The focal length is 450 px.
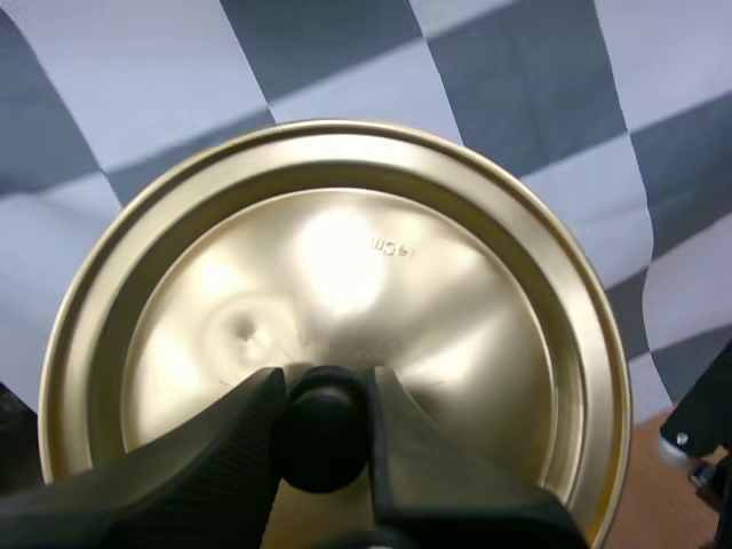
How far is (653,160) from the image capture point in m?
0.443

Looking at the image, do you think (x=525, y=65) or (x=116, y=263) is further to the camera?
(x=525, y=65)

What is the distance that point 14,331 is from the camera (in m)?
0.432

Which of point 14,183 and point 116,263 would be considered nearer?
point 116,263

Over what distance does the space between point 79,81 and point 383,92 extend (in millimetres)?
263

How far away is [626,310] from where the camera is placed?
53.7 cm

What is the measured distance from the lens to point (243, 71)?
396mm

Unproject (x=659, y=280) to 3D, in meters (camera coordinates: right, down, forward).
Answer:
(0.339, 0.008, 0.524)

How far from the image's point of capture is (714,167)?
45.2 cm

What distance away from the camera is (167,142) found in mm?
398

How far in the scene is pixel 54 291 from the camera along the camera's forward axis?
425 mm

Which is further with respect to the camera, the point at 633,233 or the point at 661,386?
the point at 661,386

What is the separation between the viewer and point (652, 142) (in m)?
0.438

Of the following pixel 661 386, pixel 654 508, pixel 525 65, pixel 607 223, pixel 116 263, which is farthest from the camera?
pixel 661 386

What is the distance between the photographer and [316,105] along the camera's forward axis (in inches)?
16.19

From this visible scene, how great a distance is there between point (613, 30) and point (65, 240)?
0.547 metres

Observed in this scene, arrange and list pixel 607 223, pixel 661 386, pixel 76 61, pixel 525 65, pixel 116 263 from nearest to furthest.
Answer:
pixel 116 263 < pixel 76 61 < pixel 525 65 < pixel 607 223 < pixel 661 386

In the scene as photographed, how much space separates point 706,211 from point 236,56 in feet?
1.670

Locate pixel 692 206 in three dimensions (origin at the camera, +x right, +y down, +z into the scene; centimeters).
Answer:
(34.0, -7.2, 47.0)

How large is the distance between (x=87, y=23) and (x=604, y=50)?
1.504 ft

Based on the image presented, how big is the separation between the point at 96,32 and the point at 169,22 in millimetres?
60

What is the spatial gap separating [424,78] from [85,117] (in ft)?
0.997

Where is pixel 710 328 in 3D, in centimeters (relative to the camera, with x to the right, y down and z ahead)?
(43.8, 7.2, 57.3)
